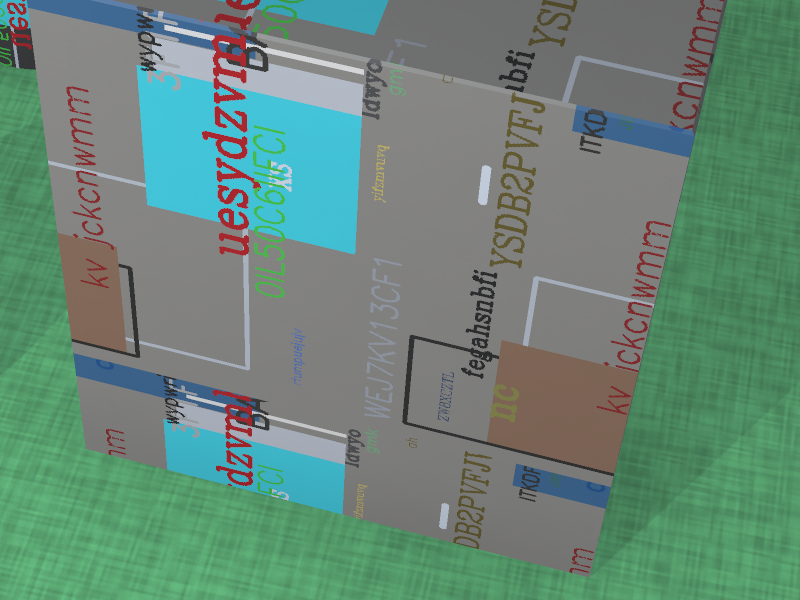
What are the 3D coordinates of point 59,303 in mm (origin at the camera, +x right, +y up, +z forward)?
(-113, -1, 654)

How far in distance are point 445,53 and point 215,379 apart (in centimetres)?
15.1

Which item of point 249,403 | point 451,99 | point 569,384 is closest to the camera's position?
point 451,99

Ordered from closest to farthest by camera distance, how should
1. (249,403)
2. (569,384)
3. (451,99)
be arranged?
(451,99)
(569,384)
(249,403)

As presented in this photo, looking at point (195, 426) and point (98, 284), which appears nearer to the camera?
point (98, 284)

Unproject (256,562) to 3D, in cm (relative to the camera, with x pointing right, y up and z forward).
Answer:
(-4.3, -7.9, 59.5)

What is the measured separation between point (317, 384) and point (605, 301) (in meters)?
0.10

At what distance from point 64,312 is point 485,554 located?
164 millimetres

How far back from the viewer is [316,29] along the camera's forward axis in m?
0.46

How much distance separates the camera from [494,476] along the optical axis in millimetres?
570

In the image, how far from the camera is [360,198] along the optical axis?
1.618ft

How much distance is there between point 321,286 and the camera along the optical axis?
1.720 ft

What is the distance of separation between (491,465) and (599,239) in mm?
107

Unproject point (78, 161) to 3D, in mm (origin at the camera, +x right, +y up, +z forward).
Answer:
(-84, 36, 512)

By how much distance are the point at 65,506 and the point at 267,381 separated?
0.283 ft

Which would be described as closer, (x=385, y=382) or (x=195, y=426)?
(x=385, y=382)

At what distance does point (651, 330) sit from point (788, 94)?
0.13m

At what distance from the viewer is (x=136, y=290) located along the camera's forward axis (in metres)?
0.55

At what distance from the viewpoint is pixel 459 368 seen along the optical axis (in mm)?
535

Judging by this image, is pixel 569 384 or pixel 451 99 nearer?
pixel 451 99

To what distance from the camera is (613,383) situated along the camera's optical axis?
52.2 centimetres

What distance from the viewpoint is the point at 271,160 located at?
0.49 meters

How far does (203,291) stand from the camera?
540 mm
